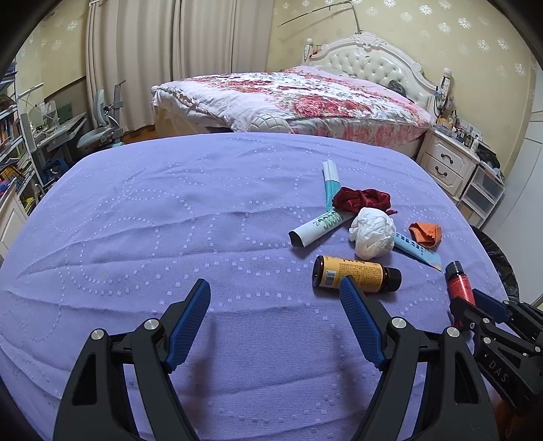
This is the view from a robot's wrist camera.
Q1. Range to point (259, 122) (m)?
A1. 0.409 m

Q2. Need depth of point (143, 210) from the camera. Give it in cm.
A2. 19.5 cm

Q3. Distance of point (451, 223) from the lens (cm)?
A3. 21.5 cm

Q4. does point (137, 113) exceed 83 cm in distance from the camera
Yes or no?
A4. yes

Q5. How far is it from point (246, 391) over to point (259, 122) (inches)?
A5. 17.8 in

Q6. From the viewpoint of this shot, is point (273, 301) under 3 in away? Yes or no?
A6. no

